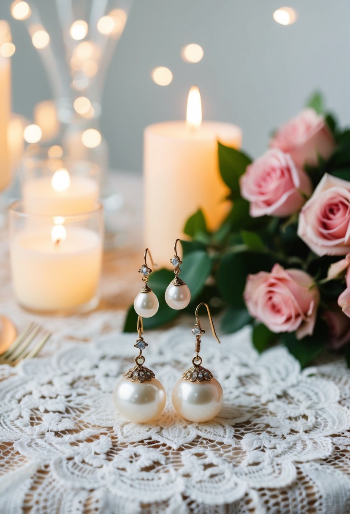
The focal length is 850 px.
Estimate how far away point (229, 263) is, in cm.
54.2
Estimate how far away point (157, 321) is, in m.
0.55
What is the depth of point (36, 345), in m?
0.52
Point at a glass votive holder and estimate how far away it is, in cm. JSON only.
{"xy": [56, 260], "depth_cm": 56.3}
